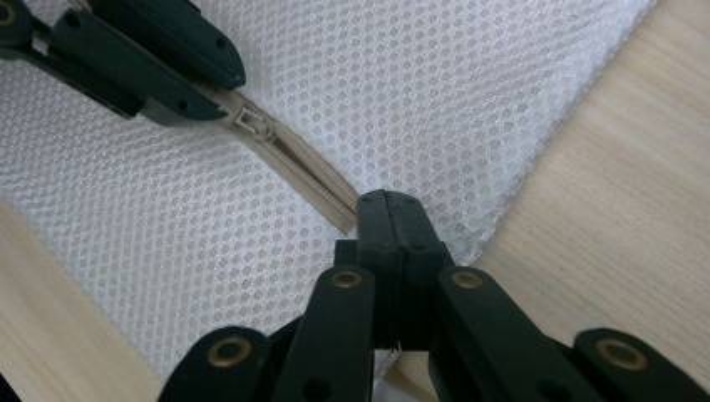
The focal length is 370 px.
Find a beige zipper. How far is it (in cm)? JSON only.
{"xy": [270, 138], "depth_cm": 12.1}
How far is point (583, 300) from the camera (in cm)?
10.0
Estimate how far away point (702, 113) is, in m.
0.103
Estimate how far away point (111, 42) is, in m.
0.081
